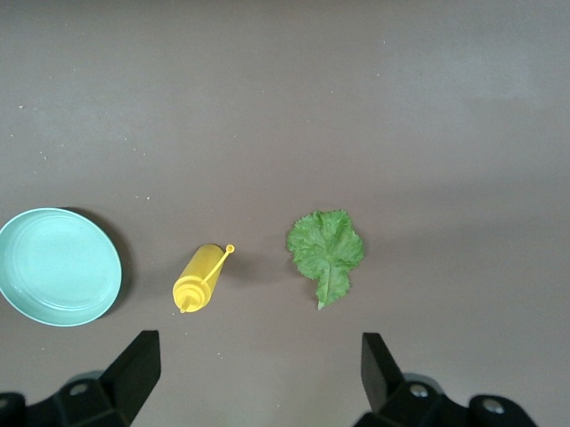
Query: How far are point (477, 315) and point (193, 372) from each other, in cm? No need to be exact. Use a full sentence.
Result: The actual distance between point (477, 315) and point (193, 372) is close to 51 centimetres.
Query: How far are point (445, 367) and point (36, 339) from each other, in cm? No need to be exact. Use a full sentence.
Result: The actual distance between point (445, 367) and point (36, 339) is close to 73 centimetres.
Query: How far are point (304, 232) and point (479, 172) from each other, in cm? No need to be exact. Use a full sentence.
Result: The actual distance between point (304, 232) and point (479, 172) is close to 30 centimetres.
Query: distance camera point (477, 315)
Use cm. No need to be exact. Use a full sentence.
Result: The camera sees point (477, 315) at a depth of 60 centimetres.
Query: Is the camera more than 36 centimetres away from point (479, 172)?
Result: Yep.
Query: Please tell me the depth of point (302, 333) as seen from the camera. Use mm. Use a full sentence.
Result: From the lens, point (302, 333) is about 602 millimetres away.
